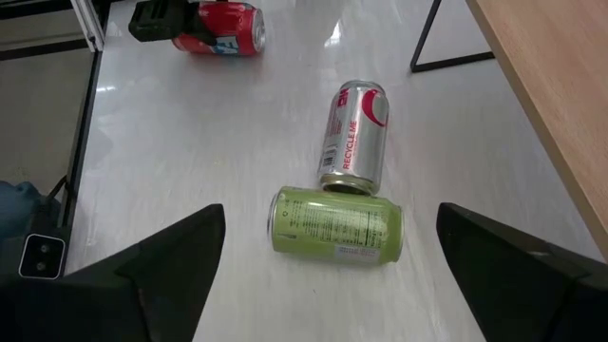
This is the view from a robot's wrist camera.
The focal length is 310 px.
**Question:** To widen the gap between the green can at x=334, y=226 and the red can at x=233, y=19 by nudging only the red can at x=233, y=19, which side of the red can at x=233, y=19 do you touch, left or right, in the camera's view?
**Answer:** Right

**Question:** If columns are counted from the image's left edge, is the red can at x=233, y=19's column number minus the silver-and-red can at x=349, y=174's negative or positive?
**Answer:** Negative

**Question:** Cropping slivers off the image's upper edge, which object is lost sooner, the green can at x=334, y=226 or the red can at x=233, y=19?
**Answer:** The red can

